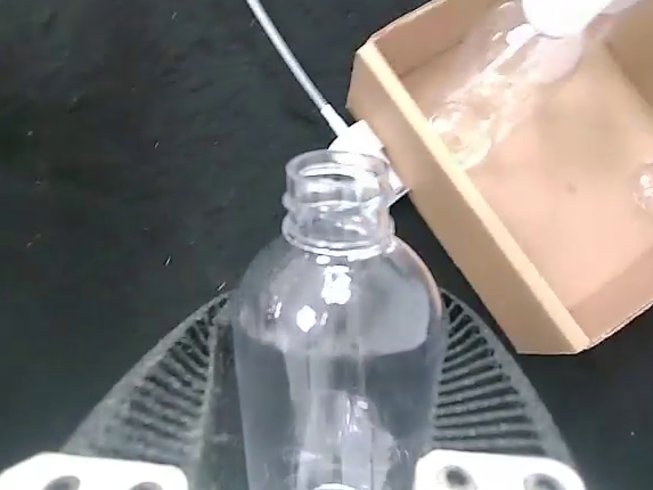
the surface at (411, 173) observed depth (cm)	23.8
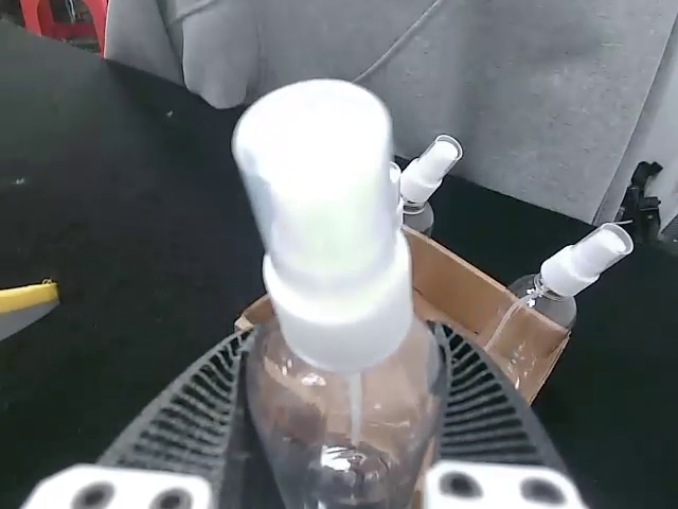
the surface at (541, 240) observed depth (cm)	41.7
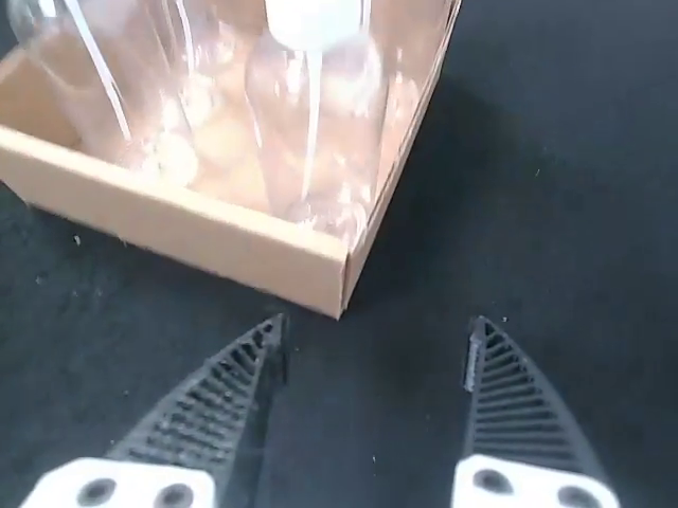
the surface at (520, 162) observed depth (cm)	21.3
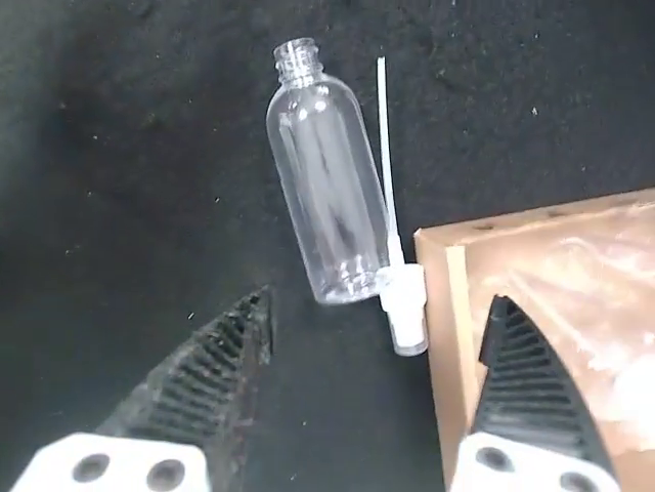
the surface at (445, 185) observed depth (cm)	23.2
